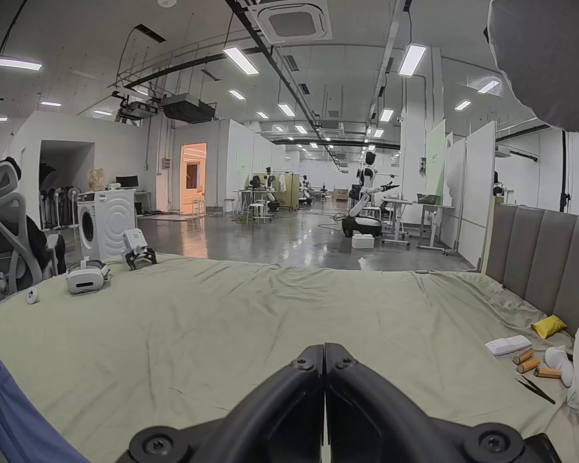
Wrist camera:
> distance from camera to the surface at column 447, row 75? Measure in m. Roughly is fine. Format: JSON
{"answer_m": 4.6}
> How far away from the viewer does the surface at column 477, row 155 sit? Measure in m. Roughly is fine. Format: JSON
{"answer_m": 2.2}
> Depth reading at the surface at column 227, row 286? Measure in m. Roughly is fine. Format: JSON
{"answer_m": 0.8}
> How far is the surface at column 460, row 209 from where the picture was taken? Measure in m. Roughly is fine. Format: JSON
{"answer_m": 2.8}
> How much farther than the surface at column 429, row 316 is the surface at column 389, row 113 from the camera? Measure in m. Roughly is fine. Format: JSON
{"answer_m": 5.5}
> Tell me the distance between the camera and the surface at column 486, row 65. Measure in m. Roughly is fine. Format: JSON
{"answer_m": 3.8}
